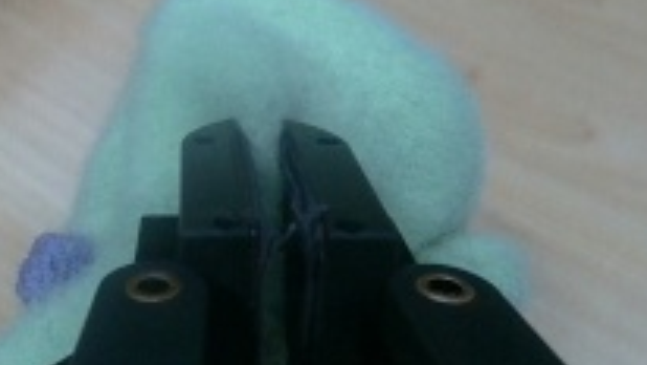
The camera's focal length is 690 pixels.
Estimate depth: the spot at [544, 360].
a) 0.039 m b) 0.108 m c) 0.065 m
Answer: c
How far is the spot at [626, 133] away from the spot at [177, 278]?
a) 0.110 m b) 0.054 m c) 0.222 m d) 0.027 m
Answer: c
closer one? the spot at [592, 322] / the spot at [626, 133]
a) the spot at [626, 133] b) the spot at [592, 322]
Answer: b
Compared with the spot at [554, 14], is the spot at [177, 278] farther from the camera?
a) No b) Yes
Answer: a
